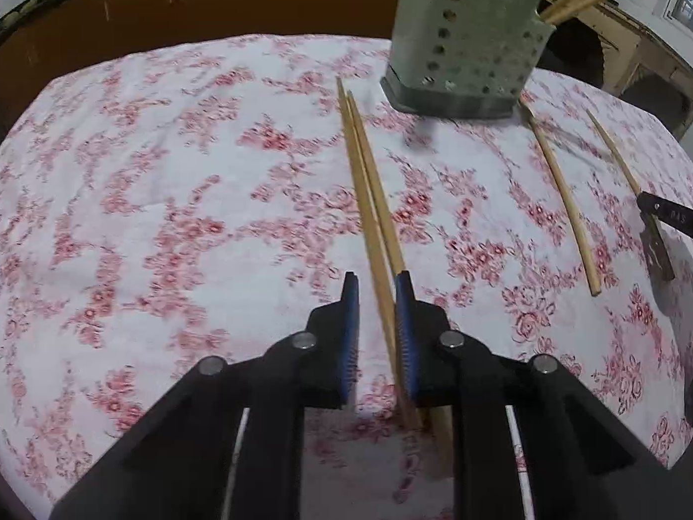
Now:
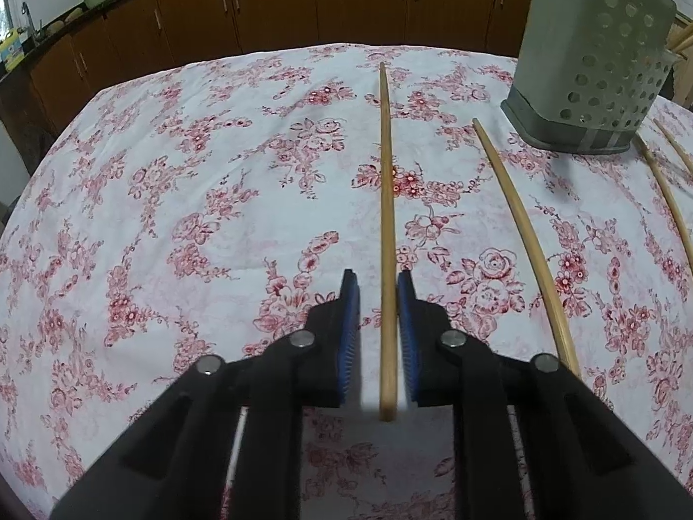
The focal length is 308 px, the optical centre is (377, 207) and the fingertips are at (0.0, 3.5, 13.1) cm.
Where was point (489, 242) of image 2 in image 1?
[337, 181]
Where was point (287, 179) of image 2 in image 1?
[190, 141]
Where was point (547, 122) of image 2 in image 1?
[410, 89]
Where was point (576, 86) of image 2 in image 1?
[434, 56]
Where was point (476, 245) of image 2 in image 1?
[325, 183]
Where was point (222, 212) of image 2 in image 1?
[141, 167]
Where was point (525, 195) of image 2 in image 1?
[379, 147]
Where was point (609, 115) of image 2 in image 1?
[475, 82]
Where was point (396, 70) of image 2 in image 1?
[295, 55]
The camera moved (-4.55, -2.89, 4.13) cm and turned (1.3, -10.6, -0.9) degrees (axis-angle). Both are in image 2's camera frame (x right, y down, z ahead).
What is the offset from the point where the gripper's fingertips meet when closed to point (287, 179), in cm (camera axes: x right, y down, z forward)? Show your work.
Match in image 1: (190, 141)
Lens distortion: too large to triangulate
Estimated depth ≈ 16.7 cm
Right of the camera ≈ -5.1 cm
Down from the camera ≈ -1.5 cm
Offset = (right, down, depth) − fingertips = (-5.1, -1.5, 16.7) − (0.0, 3.5, 13.1) = (-5.1, -5.0, 3.6) cm
Between the fingers? no
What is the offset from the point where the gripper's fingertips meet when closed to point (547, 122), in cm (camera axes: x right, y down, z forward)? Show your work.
Match in image 1: (410, 89)
Lens distortion: too large to triangulate
Estimated depth ≈ 18.1 cm
Right of the camera ≈ 11.6 cm
Down from the camera ≈ -5.8 cm
Offset = (right, down, depth) − fingertips = (11.6, -5.8, 18.1) − (0.0, 3.5, 13.1) = (11.6, -9.3, 5.0) cm
Between the fingers? no
